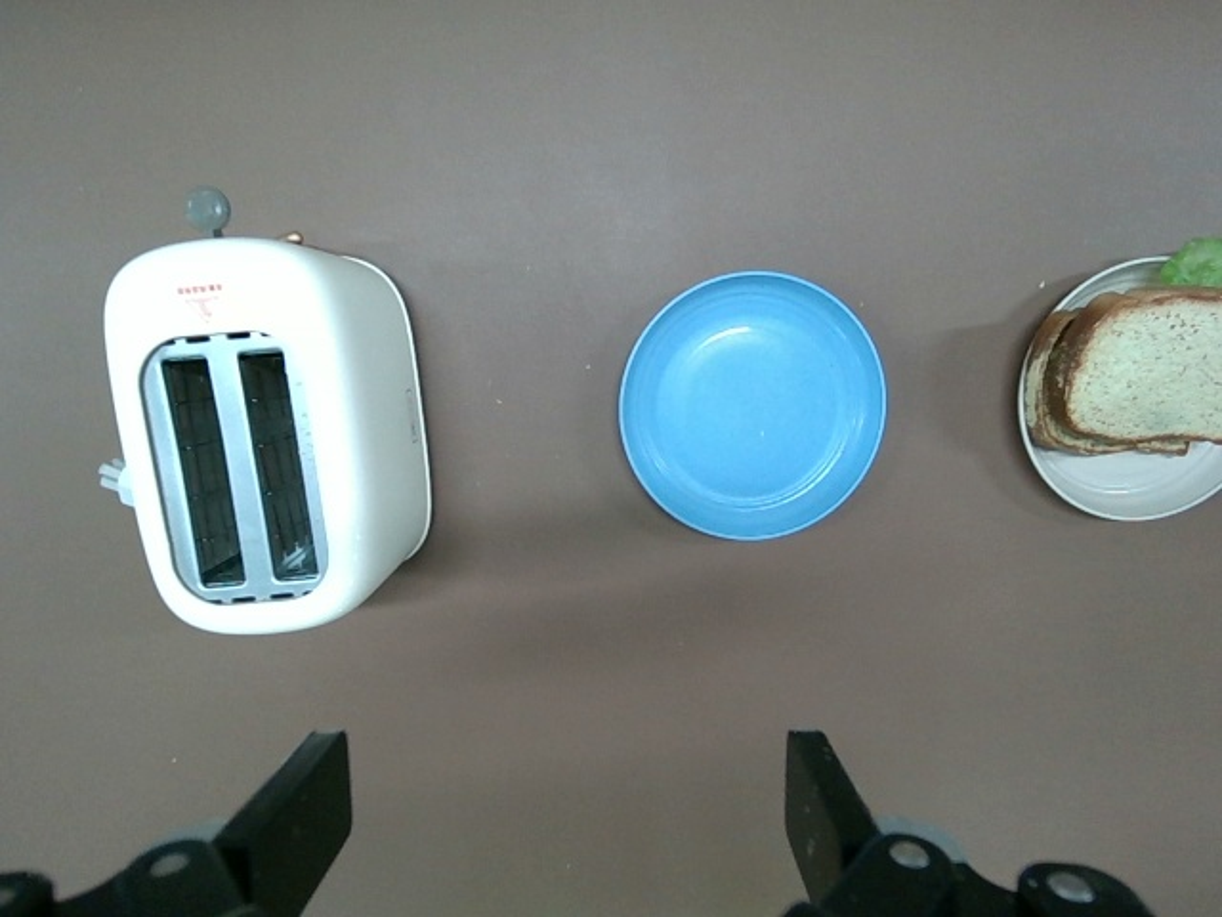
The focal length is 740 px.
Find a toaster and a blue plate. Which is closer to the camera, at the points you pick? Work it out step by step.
Toaster: pixel (270, 472), depth ≈ 41.5 cm
Blue plate: pixel (753, 392), depth ≈ 56.3 cm
Depths: 41.5 < 56.3
Closer: toaster
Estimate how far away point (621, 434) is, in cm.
57.2
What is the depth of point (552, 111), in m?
0.533
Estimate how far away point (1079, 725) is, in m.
0.622
